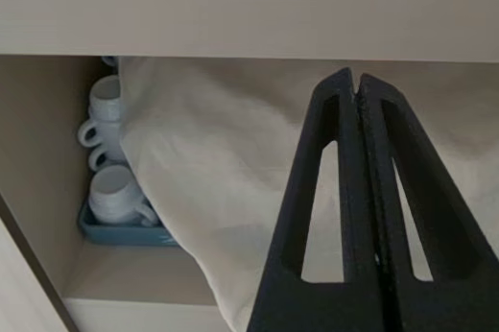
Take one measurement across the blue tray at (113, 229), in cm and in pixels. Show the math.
True size: about 12.1 cm
Opposite edges: (79, 219), (164, 246)
Size in the image = sqrt((164 - 79)^2 + (246 - 219)^2) = 89 px
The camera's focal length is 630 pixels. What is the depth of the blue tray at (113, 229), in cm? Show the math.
Depth = focal length * true size / size in the image = 630 * 12.1 / 89 = 85.7 cm
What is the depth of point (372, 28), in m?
0.478
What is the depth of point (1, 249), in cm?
70.5
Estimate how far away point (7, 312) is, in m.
0.809
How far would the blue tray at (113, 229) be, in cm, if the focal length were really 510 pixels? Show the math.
Depth = focal length * true size / size in the image = 510 * 12.1 / 89 = 69.3 cm
